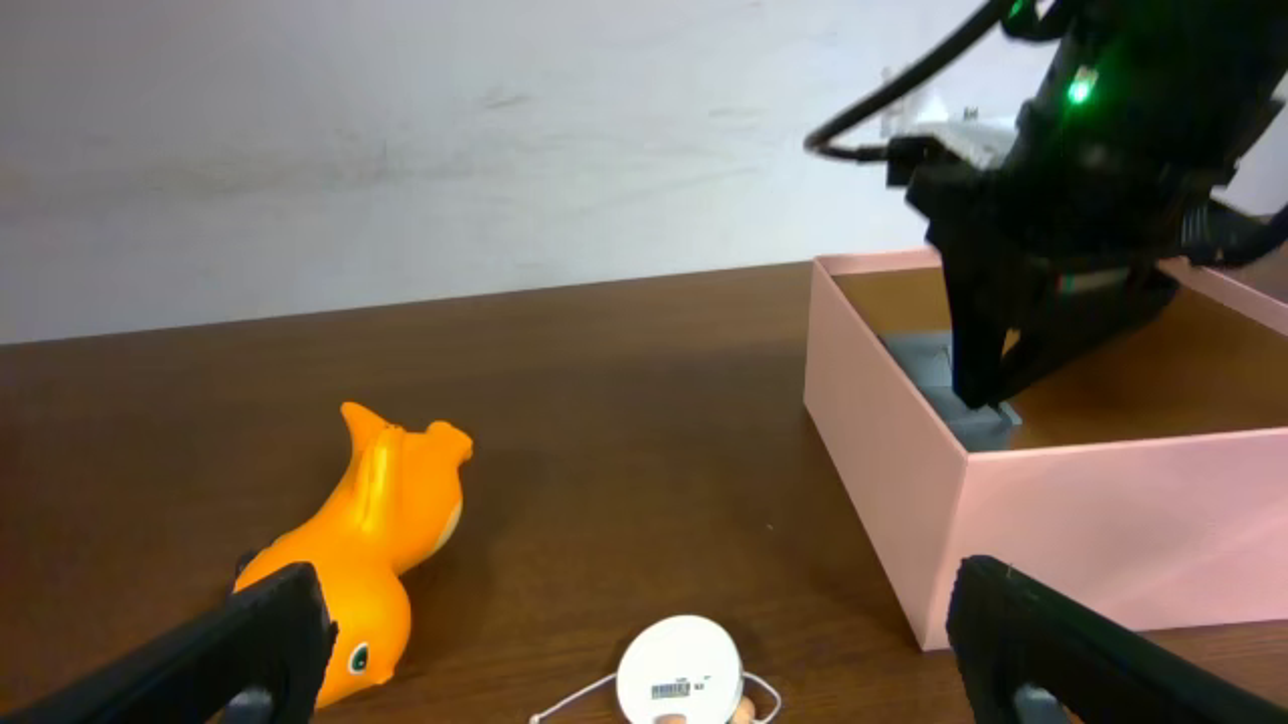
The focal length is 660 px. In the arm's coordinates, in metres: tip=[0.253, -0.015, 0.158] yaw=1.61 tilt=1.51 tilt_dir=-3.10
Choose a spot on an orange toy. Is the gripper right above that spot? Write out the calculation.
Orange toy: at (383, 523)
Going straight down, the gripper lands: below the picture
Offset right in the picture ≈ -0.119 m
Offset up in the picture ≈ 0.140 m
Picture right, in the arm's axes = (cos(yaw), sin(yaw)) = (cos(1.61), sin(1.61)) = (-0.039, 0.999)
Picture up, in the arm's axes = (-sin(yaw), cos(yaw)) = (-0.999, -0.039)
Move = offset right × picture right + offset up × picture up = -0.119 × (-0.039, 0.999) + 0.140 × (-0.999, -0.039) = (-0.135, -0.124) m
Goal = tip + move = (0.253, -0.015) + (-0.135, -0.124) = (0.118, -0.139) m
Distance to move = √((-0.135)² + (-0.124)²) = 0.183 m
Lined up (within 0.02 m)? 0.183 ≥ 0.02, so no
